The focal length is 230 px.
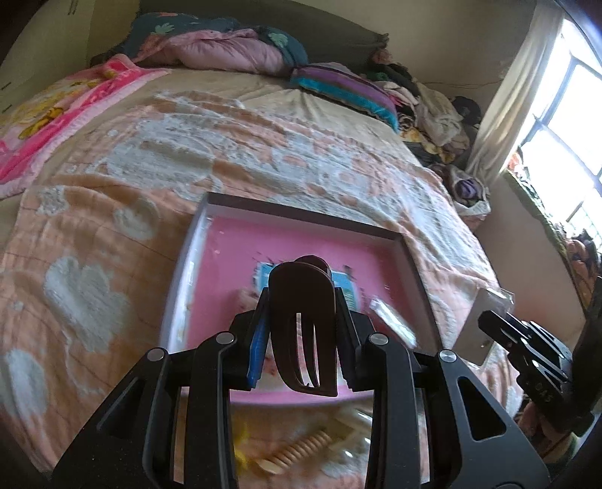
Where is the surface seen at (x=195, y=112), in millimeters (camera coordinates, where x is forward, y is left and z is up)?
(457, 255, 308)

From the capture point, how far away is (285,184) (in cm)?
37.9

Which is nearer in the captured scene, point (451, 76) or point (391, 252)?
point (391, 252)

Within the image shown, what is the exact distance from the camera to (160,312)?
190mm

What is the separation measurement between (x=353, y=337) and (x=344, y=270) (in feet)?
0.75

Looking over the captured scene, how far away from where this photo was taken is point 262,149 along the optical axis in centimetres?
44.0

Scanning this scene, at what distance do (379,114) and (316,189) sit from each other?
0.93 meters

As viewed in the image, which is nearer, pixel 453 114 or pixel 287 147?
pixel 287 147

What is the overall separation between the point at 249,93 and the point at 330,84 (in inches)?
17.69

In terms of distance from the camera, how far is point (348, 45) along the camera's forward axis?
52.76 inches

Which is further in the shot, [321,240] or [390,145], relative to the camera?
[390,145]

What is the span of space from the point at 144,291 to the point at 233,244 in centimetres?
12.1

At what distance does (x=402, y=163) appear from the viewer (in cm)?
66.7

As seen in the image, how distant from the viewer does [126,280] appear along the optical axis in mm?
192

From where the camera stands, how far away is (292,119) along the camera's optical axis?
59.0 cm

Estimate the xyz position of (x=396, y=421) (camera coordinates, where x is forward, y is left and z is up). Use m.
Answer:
(0.040, -0.024, -0.045)

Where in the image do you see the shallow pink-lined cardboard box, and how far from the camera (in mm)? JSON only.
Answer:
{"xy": [301, 214], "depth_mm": 310}

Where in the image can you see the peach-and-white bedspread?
(94, 233)

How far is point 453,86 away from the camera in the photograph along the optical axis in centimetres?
148.9
